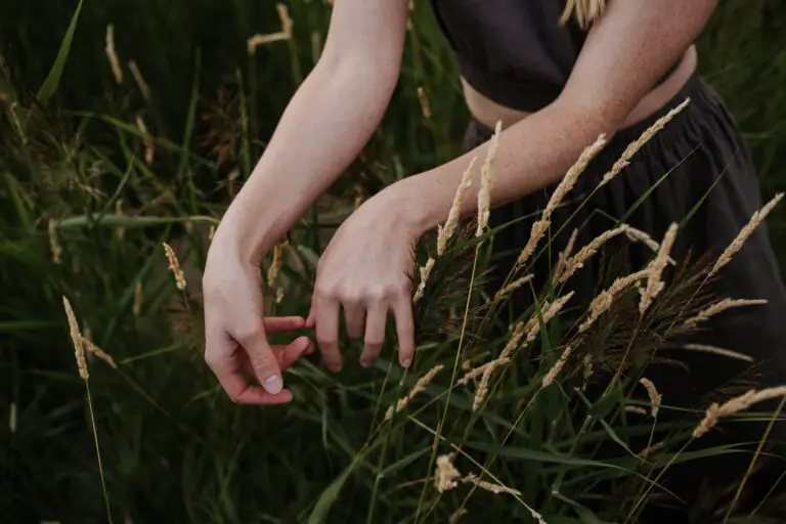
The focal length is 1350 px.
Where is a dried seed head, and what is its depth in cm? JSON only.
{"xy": [559, 198], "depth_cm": 110.3}
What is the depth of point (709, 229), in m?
1.541
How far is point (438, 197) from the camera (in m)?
1.198
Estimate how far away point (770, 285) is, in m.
1.574
